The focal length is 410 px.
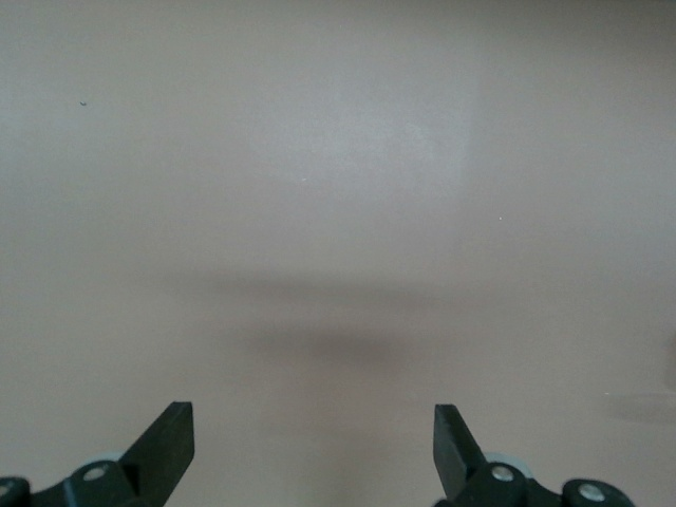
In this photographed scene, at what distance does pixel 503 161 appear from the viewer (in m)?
0.55

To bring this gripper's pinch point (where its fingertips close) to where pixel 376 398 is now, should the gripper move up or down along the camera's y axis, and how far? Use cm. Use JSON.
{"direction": "down", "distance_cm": 14.5}

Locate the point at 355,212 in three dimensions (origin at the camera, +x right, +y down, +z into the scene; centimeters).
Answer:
(1.9, -6.2, 56.3)

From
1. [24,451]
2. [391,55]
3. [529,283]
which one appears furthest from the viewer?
[24,451]

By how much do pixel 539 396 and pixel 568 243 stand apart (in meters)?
0.23

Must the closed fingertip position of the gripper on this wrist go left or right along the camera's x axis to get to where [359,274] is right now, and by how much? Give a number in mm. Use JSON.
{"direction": "right", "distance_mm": 36}

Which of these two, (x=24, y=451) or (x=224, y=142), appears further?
(x=24, y=451)

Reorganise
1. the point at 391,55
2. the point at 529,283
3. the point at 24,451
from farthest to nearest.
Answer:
the point at 24,451
the point at 529,283
the point at 391,55

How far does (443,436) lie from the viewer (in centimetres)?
13.9

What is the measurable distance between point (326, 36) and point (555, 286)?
461 mm

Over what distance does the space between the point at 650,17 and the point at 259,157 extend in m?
0.53

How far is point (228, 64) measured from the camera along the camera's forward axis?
0.54m

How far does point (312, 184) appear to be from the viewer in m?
0.56

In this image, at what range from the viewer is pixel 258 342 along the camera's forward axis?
1.942 feet

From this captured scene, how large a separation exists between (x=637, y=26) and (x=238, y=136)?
535mm

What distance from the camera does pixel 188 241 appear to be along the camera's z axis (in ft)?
1.87

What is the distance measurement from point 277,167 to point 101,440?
19.38 inches

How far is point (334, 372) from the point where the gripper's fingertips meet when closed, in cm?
44.5

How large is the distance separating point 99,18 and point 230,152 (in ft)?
0.78

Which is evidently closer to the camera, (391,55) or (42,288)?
(391,55)

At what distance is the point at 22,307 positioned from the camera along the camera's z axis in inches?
23.12

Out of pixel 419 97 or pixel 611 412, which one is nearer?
pixel 419 97

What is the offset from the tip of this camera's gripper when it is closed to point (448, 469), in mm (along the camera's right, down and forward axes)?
(45, 6, -32)

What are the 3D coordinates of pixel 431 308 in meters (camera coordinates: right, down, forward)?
(0.128, 0.072, 0.581)

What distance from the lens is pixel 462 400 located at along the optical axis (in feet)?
1.97

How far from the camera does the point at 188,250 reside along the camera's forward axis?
57.3 cm

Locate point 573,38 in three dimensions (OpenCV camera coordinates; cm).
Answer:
(30.0, -28.4, 52.4)
